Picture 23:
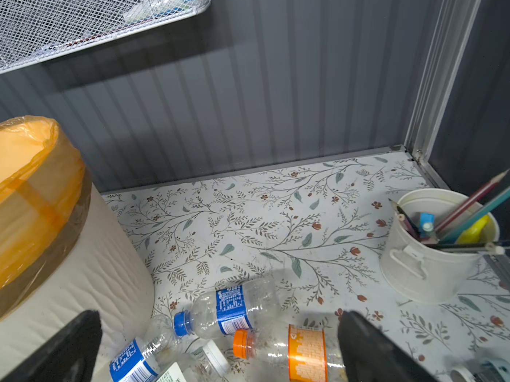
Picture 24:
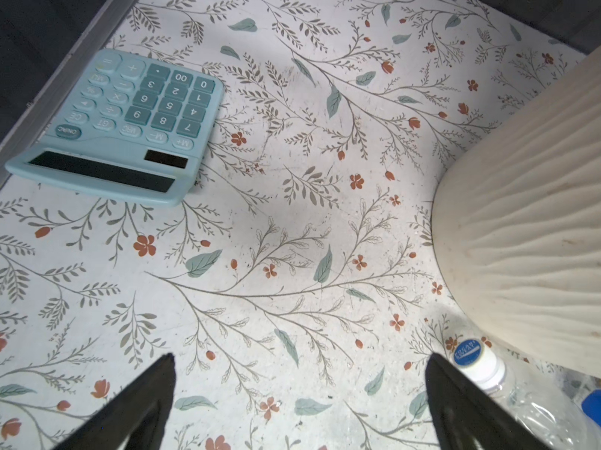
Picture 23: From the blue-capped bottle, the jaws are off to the right as seen in the photo.
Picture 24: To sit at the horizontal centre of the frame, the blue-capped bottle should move left.
